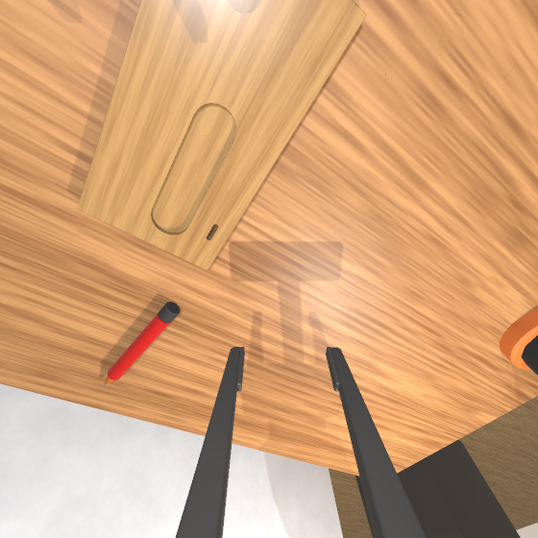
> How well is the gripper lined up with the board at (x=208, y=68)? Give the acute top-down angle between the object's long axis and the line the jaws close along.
58 degrees.
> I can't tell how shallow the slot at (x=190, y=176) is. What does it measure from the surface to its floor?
4 millimeters.
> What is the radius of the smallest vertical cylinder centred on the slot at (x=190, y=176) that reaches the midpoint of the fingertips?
82 millimeters.
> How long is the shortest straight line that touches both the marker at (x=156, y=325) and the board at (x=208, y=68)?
55 millimeters.
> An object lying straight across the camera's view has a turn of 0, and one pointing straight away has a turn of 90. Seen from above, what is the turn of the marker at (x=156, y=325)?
48 degrees.
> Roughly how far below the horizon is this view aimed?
58 degrees.
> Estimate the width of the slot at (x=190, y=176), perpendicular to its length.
29 millimeters.
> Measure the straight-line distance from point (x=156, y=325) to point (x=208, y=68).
212 millimeters.
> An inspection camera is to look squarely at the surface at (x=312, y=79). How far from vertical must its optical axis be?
0 degrees.
